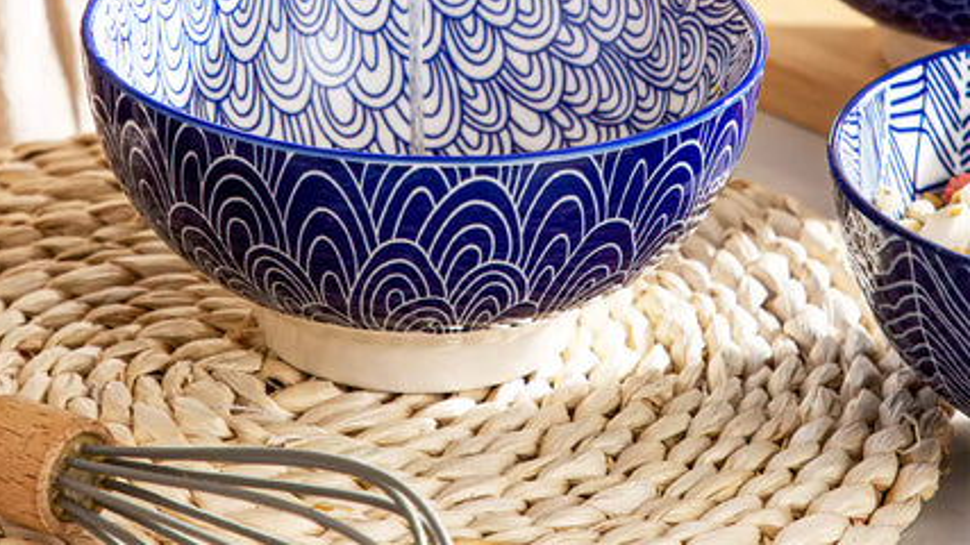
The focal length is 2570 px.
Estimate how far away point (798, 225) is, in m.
0.65
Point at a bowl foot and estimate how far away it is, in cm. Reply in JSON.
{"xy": [416, 353], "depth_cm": 57.8}
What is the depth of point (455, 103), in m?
0.68
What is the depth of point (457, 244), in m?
0.54
